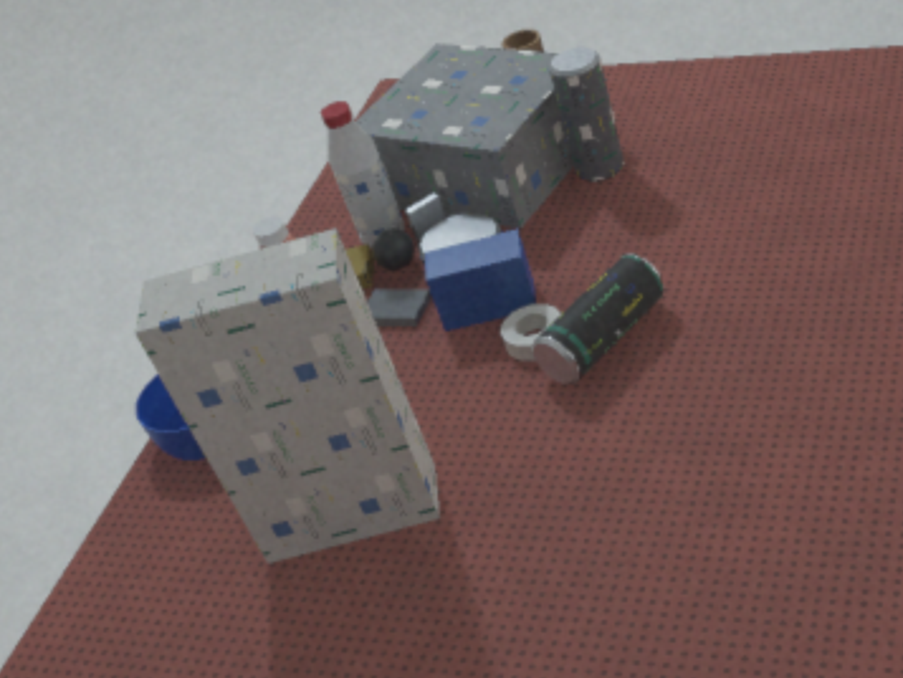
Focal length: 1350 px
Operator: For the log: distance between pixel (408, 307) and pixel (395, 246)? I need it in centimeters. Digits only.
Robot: 7.6
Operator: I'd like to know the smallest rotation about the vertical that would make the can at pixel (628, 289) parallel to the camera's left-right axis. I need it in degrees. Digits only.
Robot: 46
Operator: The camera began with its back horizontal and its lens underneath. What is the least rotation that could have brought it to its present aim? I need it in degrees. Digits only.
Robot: 53
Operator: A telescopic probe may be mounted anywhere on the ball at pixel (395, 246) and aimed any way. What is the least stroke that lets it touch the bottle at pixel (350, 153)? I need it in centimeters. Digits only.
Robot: 2.4
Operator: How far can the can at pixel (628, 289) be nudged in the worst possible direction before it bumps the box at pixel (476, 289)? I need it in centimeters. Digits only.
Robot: 6.3
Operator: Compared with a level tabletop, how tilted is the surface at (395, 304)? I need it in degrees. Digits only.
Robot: 1
